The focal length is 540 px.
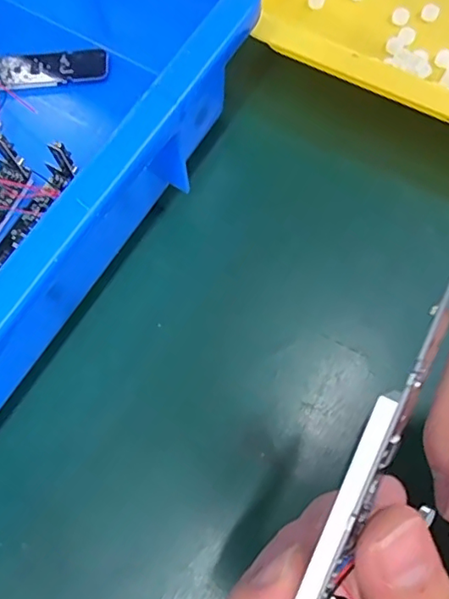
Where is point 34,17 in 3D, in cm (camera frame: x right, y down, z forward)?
(-10.6, -15.6, 30.5)

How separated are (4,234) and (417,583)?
0.221 meters

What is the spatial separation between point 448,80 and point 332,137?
70mm

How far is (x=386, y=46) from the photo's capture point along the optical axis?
0.964 ft

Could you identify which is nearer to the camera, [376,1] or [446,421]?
[446,421]

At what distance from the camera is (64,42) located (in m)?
0.300

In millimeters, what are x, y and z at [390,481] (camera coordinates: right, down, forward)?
(43, 48, 140)

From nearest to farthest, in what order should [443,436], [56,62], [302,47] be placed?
[443,436], [302,47], [56,62]

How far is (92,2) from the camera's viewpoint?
10.78 inches

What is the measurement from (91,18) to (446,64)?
18.5 cm

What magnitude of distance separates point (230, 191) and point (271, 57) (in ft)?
0.218

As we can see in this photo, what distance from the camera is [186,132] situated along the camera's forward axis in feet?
0.842

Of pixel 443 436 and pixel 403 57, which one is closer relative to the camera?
pixel 443 436

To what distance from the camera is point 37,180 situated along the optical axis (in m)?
0.261

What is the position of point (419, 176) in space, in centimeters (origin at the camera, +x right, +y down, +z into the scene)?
(9.5, -5.9, 26.8)

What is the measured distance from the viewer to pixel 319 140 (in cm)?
27.4

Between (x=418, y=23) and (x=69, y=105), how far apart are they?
0.623ft

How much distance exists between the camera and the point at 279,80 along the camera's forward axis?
271mm

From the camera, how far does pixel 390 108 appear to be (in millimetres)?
261

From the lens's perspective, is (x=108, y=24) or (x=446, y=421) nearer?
(x=446, y=421)

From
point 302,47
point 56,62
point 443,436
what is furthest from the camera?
point 56,62

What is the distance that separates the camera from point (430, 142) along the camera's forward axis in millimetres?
261
